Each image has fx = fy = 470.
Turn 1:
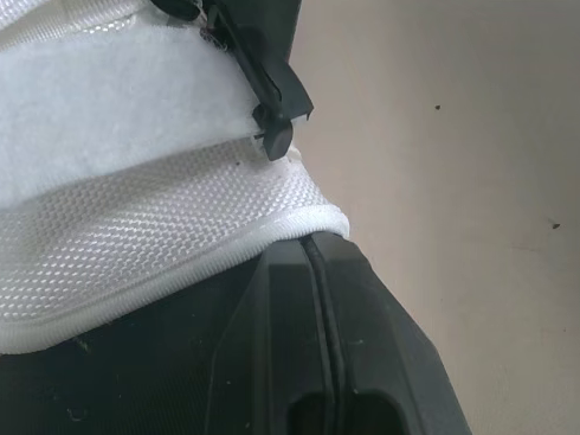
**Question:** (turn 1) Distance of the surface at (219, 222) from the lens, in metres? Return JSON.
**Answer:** {"estimate_m": 0.088}

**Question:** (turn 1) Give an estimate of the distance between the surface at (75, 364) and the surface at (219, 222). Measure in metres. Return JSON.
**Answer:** {"estimate_m": 0.039}

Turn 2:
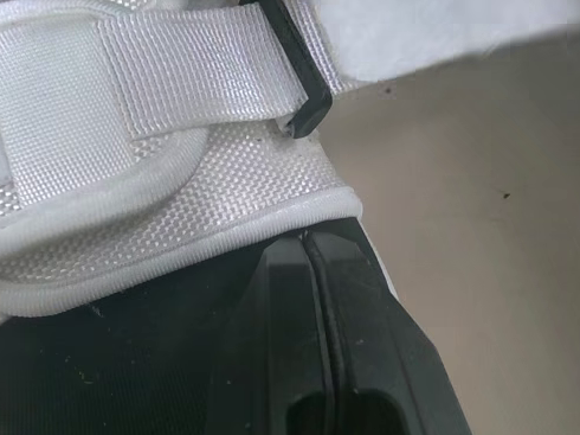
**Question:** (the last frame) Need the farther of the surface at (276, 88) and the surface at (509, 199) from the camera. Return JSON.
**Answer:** {"estimate": "surface at (509, 199)"}

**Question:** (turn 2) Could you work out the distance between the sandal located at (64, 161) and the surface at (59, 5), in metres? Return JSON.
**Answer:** {"estimate_m": 0.034}

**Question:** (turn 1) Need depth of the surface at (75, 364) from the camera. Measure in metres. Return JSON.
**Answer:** {"estimate_m": 0.086}

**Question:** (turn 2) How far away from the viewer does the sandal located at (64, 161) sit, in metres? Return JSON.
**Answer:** {"estimate_m": 0.084}

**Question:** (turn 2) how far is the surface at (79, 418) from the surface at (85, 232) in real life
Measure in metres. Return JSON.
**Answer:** {"estimate_m": 0.037}

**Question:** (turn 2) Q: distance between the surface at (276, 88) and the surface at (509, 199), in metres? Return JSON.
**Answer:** {"estimate_m": 0.121}

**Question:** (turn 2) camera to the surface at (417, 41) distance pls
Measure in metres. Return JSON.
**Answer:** {"estimate_m": 0.099}

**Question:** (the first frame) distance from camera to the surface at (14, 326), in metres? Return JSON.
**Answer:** {"estimate_m": 0.083}

